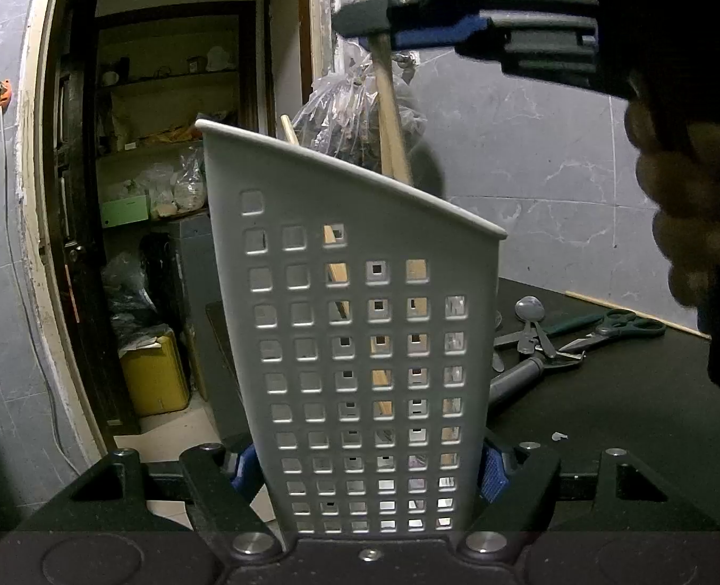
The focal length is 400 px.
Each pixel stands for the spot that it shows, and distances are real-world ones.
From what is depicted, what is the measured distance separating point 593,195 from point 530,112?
17.3 centimetres

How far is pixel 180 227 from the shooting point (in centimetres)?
112.2

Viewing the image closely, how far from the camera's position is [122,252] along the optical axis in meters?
1.68

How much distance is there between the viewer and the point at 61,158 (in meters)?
1.18

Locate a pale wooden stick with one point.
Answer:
[393,110]

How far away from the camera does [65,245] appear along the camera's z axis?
1.25 m

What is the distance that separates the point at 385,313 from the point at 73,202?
1.66m

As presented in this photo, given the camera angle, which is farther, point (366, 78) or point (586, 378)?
point (366, 78)

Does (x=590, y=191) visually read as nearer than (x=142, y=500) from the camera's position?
No

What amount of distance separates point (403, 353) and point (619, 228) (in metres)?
0.50

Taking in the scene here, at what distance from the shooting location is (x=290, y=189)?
84 mm

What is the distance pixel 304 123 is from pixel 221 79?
62.44 inches

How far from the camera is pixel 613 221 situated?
45.4 centimetres

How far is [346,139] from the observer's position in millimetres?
627

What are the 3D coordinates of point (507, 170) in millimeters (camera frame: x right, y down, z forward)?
(246, -210, 614)

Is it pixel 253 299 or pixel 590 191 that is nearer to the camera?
pixel 253 299

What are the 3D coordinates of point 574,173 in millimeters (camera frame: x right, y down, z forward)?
(308, -180, 498)

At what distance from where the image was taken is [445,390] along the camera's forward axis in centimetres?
9.4
